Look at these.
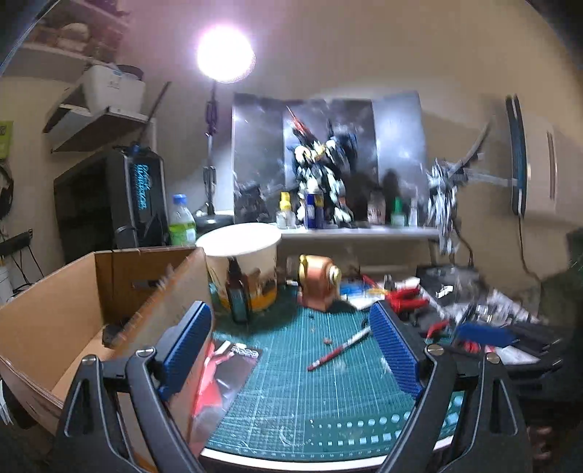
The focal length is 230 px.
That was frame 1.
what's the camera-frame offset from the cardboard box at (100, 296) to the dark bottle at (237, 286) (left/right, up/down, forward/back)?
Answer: Right 31 centimetres, up 4 centimetres, forward 3 centimetres
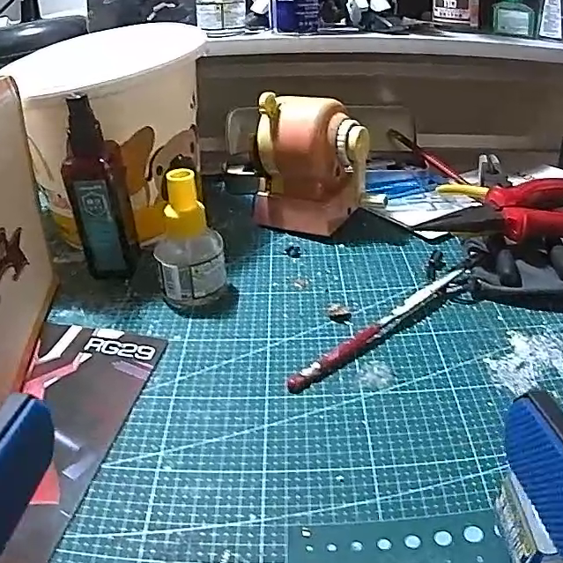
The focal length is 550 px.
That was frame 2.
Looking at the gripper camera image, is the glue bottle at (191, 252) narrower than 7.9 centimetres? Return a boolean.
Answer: True
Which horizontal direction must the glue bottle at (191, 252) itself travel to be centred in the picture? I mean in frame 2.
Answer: Right
